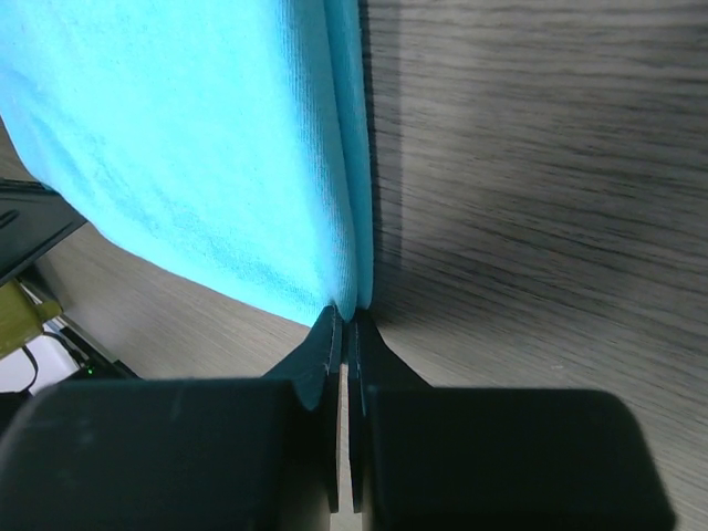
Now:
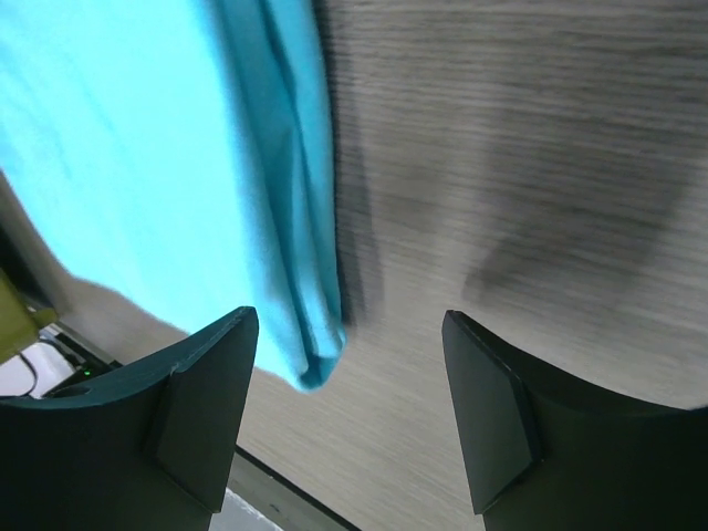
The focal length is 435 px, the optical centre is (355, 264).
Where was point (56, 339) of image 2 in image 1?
[61, 332]
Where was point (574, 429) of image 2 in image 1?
on the gripper
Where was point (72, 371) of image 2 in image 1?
[76, 367]
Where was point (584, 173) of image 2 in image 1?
out of view
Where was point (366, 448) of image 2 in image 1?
hidden
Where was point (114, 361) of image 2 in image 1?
[117, 360]
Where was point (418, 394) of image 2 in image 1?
hidden
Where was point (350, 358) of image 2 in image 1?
hidden
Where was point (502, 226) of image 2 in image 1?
[643, 238]
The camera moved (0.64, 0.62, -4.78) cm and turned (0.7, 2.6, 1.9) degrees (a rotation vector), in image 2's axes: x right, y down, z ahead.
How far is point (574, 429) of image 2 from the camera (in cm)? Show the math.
Same point in image 1: it moves with the camera, so can't triangulate
Depth: about 6.0 cm
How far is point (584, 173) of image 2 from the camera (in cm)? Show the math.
Same point in image 1: out of view, so can't triangulate
Depth: about 11.2 cm
